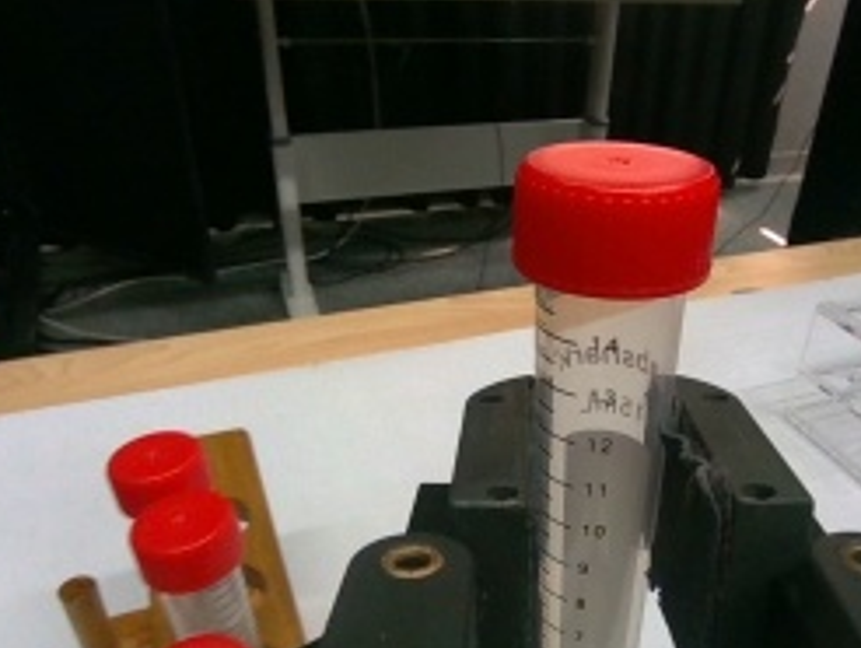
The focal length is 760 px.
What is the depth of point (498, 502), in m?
0.07
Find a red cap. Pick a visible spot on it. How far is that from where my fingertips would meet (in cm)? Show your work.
Where the fingertips would meet: pixel (589, 468), depth ≈ 11.4 cm
Red cap: pixel (614, 197), depth ≈ 6.8 cm
Forward = object depth - fingertip depth = 6.8 - 11.4 = -4.6 cm
Right of the fingertips ≈ -0.2 cm
Down from the fingertips ≈ -2.7 cm
Distance = sqrt(forward^2 + right^2 + down^2) = sqrt((-4.6)^2 + (-0.2)^2 + (-2.7)^2) = 5.3 cm
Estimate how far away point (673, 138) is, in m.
2.48
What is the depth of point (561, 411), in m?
0.08
